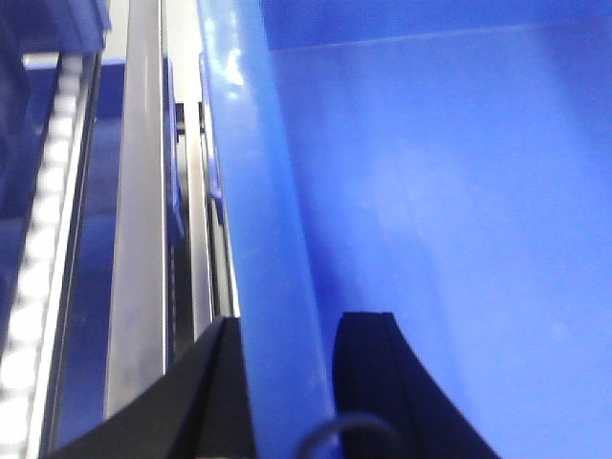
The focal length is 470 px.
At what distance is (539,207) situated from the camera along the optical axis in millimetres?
279

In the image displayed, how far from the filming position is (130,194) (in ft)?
1.297

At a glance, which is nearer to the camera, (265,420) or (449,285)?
(265,420)

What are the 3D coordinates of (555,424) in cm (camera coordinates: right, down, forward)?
(13.1, 10.9, 24.0)

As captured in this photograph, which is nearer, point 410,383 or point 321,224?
point 410,383

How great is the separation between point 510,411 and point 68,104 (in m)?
0.490

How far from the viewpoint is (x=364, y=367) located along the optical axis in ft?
0.289

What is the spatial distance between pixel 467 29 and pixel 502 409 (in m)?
0.236

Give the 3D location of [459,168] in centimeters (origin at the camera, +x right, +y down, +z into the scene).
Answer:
(9.9, -2.4, 28.6)

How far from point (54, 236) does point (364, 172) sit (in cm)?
29.0

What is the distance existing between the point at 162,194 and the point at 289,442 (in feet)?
1.131

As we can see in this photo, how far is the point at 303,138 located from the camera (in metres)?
0.290

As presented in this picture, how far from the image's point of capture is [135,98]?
1.453 ft

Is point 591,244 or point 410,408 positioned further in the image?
point 591,244

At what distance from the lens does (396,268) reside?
0.863 feet

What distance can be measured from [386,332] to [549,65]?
28.5cm

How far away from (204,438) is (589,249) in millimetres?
268

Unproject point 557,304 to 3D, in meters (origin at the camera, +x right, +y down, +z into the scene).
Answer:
(0.144, 0.053, 0.261)

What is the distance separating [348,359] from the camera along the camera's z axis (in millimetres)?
91

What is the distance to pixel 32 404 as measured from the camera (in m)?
0.334

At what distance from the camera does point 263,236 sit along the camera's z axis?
0.317 ft
